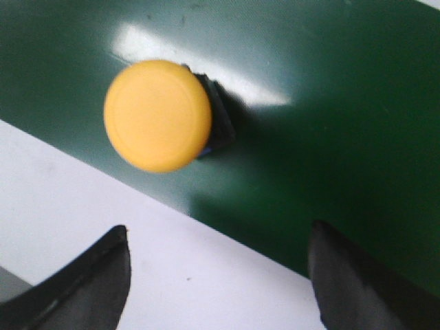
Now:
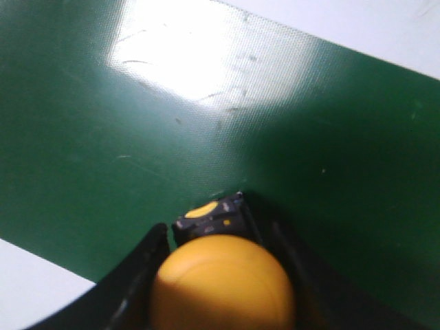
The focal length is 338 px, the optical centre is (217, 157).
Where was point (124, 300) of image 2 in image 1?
on the gripper
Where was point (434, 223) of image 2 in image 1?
[437, 145]
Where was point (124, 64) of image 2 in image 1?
out of view
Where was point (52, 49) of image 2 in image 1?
out of view
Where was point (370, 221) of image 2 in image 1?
[382, 141]
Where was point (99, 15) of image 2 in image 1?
out of view
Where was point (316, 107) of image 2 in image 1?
[342, 40]
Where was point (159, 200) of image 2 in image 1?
hidden
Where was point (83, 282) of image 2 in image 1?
[129, 191]
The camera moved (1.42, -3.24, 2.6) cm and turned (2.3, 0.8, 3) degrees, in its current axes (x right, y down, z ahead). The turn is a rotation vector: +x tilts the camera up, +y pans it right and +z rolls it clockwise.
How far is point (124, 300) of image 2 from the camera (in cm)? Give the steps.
In image 1: it moves with the camera, so can't triangulate
Estimated depth ≈ 7.0 cm
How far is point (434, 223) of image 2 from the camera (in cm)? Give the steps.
In image 1: (437, 145)
Lens distortion: small
Corrected for the turn = (437, 145) rotated by (-2.3, -0.8, -3) degrees = (430, 147)
Parallax in y = 147 - 223 = -76 px
Pixels from centre = 147 - 157 = -10 px
Depth = (focal length * move down - pixels from centre * move ahead) / parallax = (338 * (-3.24) - (-10) * 2.6) / (-76) = (-1095.12 - (-26)) / (-76) = -1069.12 / (-76) = 14.1 cm
